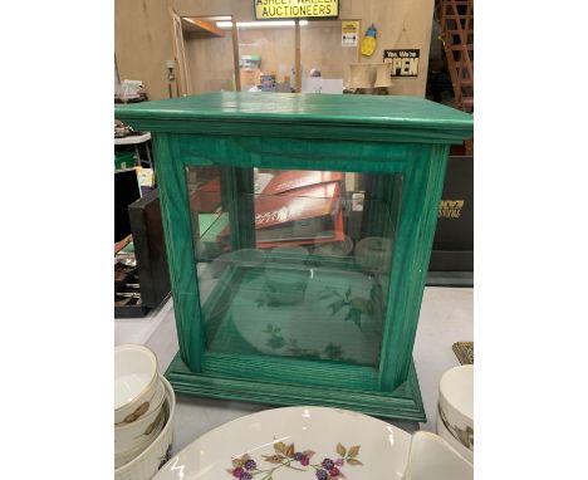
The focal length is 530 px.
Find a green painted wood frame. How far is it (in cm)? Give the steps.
Position in the image: (303, 155)
Edges: (285, 97), (323, 403)
Span in the image = √((323 - 285)² + (403 - 97)²) = 308 px
True span ≈ 40.2 cm
Distance from the camera = focal length × true span / span in the image = 530 × 40.2 / 308 = 69.2 cm
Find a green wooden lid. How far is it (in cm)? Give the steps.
Position in the image: (303, 117)
Edges: (114, 112), (471, 122)
Span in the image = √((471 - 114)² + (122 - 112)²) = 357 px
True span ≈ 43.4 cm
Distance from the camera = focal length × true span / span in the image = 530 × 43.4 / 357 = 64.4 cm
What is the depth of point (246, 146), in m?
0.662
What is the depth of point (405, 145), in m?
0.633
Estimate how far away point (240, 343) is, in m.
0.830
